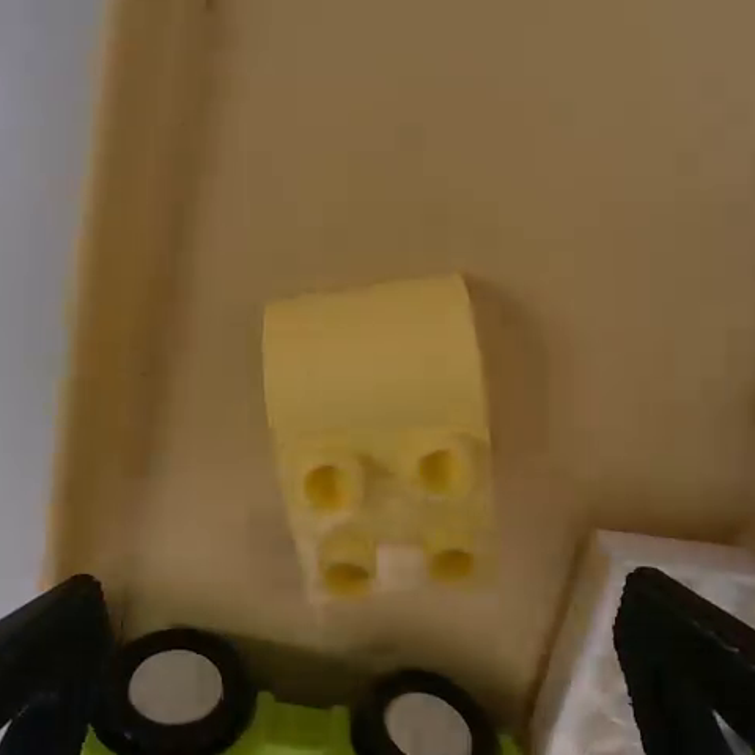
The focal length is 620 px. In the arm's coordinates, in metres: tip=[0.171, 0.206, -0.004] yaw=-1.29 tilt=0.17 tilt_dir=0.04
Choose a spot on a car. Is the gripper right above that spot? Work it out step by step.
Car: at (178, 692)
Where the gripper would land: (362, 578)
Error right in the image ≈ -0.035 m
Error up in the image ≈ -0.028 m
Image right, in the arm's axes = (cos(yaw), sin(yaw)) = (cos(-1.29), sin(-1.29)) = (0.277, -0.961)
Image up, in the arm's axes = (-sin(yaw), cos(yaw)) = (0.961, 0.277)
Move = error right · image right + error up · image up = -0.035 · (0.277, -0.961) + (-0.028) · (0.961, 0.277) = (-0.037, 0.026) m
Goal = tip + move = (0.171, 0.206) + (-0.037, 0.026) = (0.134, 0.232) m
Distance to move = √((-0.037)² + 0.026²) = 0.045 m
Lined up (within 0.02 m)? 0.045 ≥ 0.02, so no
